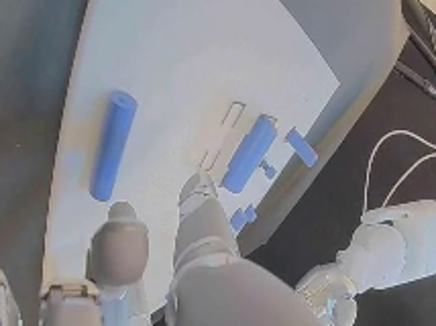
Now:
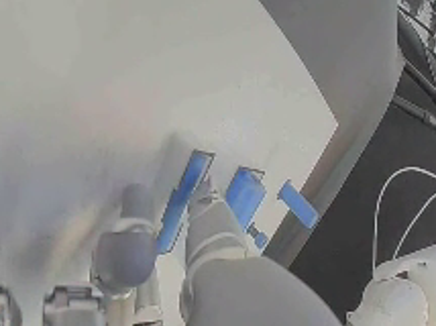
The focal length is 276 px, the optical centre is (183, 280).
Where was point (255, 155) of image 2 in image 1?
[271, 106]
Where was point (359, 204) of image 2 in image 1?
[357, 157]
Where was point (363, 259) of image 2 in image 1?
[358, 207]
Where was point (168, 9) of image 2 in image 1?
[233, 14]
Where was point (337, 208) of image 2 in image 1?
[340, 158]
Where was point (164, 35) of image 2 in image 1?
[228, 29]
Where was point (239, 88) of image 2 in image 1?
[266, 59]
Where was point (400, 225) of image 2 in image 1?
[390, 179]
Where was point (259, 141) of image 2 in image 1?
[275, 95]
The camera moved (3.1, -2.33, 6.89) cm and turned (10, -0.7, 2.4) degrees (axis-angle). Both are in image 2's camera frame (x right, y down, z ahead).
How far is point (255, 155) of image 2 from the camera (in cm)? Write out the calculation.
In image 1: (271, 106)
Lens distortion: too large to triangulate
Depth: about 18.6 cm
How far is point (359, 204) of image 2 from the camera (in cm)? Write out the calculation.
In image 1: (357, 157)
Lens distortion: too large to triangulate
Depth: about 62.9 cm
